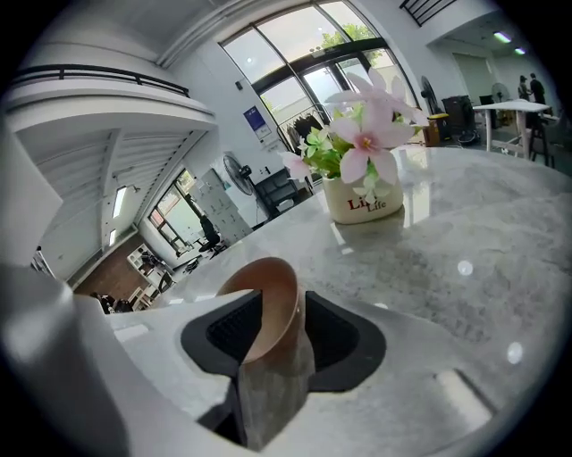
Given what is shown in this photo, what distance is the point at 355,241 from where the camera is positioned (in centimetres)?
17.9

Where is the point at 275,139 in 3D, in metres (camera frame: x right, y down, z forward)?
(-0.135, -1.748, 2.483)

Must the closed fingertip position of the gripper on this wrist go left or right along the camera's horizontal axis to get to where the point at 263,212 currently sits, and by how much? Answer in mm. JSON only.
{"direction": "left", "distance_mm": 392}

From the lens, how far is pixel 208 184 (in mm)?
2676

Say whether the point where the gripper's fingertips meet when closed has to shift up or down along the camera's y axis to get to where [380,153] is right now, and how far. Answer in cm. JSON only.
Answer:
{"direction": "up", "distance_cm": 11.9}

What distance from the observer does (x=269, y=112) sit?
2.299 metres

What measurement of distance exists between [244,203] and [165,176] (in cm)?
264.5

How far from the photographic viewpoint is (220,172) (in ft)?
8.668

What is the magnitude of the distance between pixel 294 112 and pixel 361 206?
3220 mm

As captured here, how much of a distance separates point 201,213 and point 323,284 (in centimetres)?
471.4

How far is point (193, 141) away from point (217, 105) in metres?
0.980

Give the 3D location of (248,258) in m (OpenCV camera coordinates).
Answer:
(-0.079, 0.076, 0.302)

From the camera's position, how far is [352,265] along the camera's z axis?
0.497 feet

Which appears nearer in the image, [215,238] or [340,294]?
[340,294]

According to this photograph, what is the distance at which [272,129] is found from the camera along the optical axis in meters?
2.397

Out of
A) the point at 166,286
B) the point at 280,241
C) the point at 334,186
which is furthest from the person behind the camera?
the point at 166,286

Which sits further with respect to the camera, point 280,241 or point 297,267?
point 280,241

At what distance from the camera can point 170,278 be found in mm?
2697

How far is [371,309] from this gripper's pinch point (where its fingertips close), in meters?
0.094

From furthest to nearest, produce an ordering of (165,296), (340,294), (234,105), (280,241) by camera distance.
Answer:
(234,105)
(165,296)
(280,241)
(340,294)

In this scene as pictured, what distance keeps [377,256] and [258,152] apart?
299.8 cm

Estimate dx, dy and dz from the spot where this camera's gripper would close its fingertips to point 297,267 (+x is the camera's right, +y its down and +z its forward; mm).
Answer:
(30, 11, 94)

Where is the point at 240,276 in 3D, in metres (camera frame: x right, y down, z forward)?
(-0.047, 0.058, 0.145)

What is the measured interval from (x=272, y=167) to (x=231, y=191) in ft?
3.299

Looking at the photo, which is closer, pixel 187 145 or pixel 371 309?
pixel 371 309

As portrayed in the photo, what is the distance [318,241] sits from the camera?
223mm

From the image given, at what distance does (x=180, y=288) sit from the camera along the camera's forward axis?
371mm
